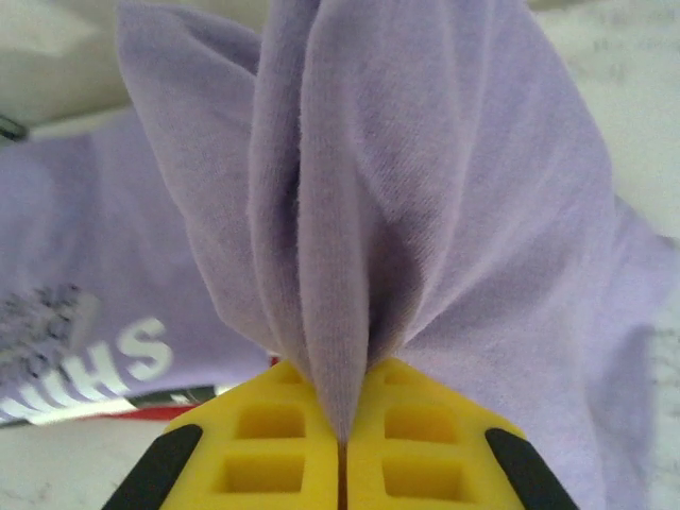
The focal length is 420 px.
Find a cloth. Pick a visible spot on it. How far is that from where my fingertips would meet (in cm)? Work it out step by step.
Where the fingertips would meet: pixel (342, 382), depth ≈ 9.5 cm
Cloth: pixel (109, 321), depth ≈ 24.0 cm
Ahead = object depth - fingertip depth = 24.0 - 9.5 = 14.5 cm
Right of the fingertips ≈ -13.4 cm
Down from the fingertips ≈ 1.0 cm
Straight-line distance = √(ahead² + right² + down²) = √(14.5² + (-13.4)² + 1.0²) = 19.8 cm
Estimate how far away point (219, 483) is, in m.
0.057
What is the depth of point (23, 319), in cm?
26.0
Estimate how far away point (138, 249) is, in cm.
25.1
